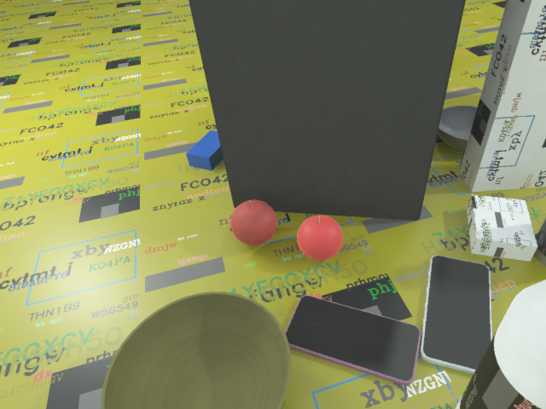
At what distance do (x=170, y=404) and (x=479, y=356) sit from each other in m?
0.326

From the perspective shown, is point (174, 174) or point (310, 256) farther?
point (174, 174)

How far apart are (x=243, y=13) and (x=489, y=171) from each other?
421 mm

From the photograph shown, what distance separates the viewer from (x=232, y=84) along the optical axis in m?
0.487

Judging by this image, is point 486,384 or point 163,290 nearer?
point 486,384

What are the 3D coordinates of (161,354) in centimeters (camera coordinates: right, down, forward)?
(-11.9, 16.1, 43.5)

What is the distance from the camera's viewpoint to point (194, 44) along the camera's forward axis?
1.206 metres

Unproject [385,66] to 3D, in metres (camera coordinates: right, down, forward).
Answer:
(0.125, -0.154, 0.432)

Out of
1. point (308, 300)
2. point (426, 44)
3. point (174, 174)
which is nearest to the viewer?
point (426, 44)

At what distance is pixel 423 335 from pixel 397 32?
330 millimetres

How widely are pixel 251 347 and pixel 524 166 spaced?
18.80 inches

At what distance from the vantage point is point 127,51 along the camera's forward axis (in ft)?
3.947

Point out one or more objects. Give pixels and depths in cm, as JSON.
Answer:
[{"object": "block", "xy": [206, 152], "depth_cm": 70.8}, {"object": "phone", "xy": [355, 339], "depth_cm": 43.5}, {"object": "box", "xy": [501, 227], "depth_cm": 50.5}]

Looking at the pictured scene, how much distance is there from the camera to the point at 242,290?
20.15 inches

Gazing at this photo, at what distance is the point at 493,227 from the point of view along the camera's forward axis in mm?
506

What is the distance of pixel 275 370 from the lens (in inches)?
15.85

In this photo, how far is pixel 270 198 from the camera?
0.600 metres

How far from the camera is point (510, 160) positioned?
565mm
